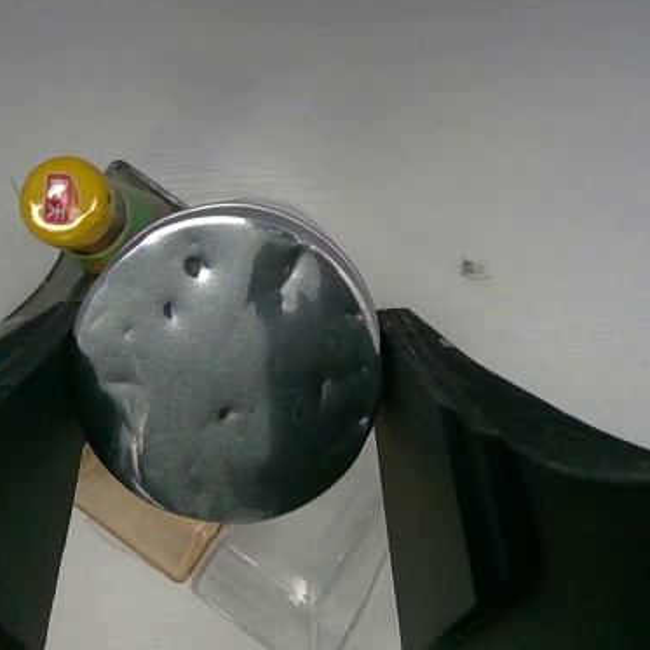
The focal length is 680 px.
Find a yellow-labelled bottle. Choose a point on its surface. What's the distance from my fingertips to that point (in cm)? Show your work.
Where the fingertips would meet: at (229, 320), depth ≈ 14.9 cm
Yellow-labelled bottle: at (84, 213), depth ≈ 24.0 cm
Forward = object depth − fingertip depth = 24.0 − 14.9 = 9.1 cm
Right of the fingertips ≈ -5.4 cm
Down from the fingertips ≈ -2.7 cm
Straight-line distance = √(forward² + right² + down²) = √(9.1² + (-5.4)² + (-2.7)²) = 10.9 cm
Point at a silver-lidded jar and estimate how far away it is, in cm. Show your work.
Location: (229, 340)
Edges: (228, 203), (228, 521)
Span in pixels = 521 − 203 = 318 px
Real span ≈ 5.6 cm
Distance = focal length × real span ÷ span in pixels = 680 × 5.6 ÷ 318 = 12.0 cm
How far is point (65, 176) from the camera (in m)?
0.242
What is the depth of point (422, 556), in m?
0.100
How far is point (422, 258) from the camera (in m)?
0.419
